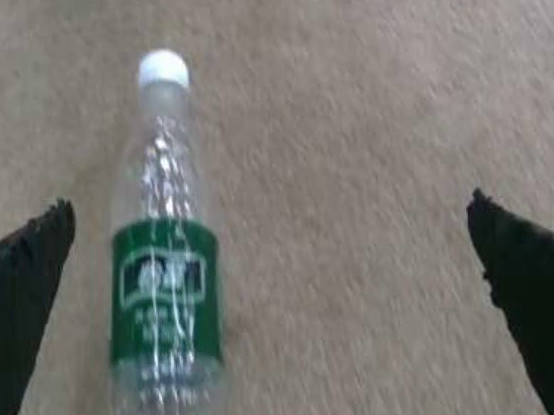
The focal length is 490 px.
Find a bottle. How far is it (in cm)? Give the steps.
Pixel: (169, 383)
Opposite edges: (112, 257), (217, 252)
Size in the image = √((217 - 112)² + (257 - 252)²) = 105 px
Real size ≈ 5.4 cm
Depth = focal length × real size / size in the image = 490 × 5.4 / 105 = 25.2 cm
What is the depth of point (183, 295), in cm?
24.0
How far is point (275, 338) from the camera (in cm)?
28.9
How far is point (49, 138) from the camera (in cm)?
33.9
